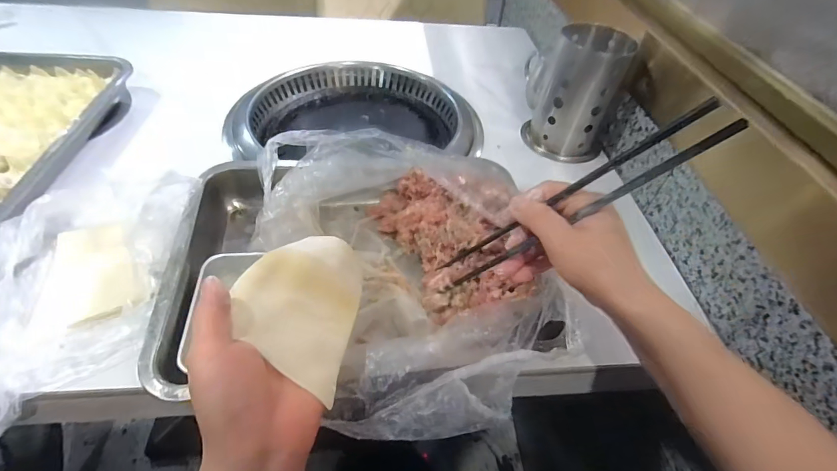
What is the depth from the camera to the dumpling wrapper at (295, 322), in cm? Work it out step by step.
Edge pixels: (328, 235), (328, 409)
Physical span parallel to the image plane ~ 12.1 cm
Apparent span = 409 - 235 = 174 px
Focal length ~ 410 px
Depth = focal length * physical span / apparent span = 410 * 12.1 / 174 = 28.5 cm
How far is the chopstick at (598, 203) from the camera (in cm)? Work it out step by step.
Edge pixels: (443, 291), (746, 121)
Physical span parallel to the image plane ~ 25.6 cm
Apparent span = sqrt((746 - 443)**2 + (291 - 121)**2) = 347 px
Depth = focal length * physical span / apparent span = 410 * 25.6 / 347 = 30.2 cm
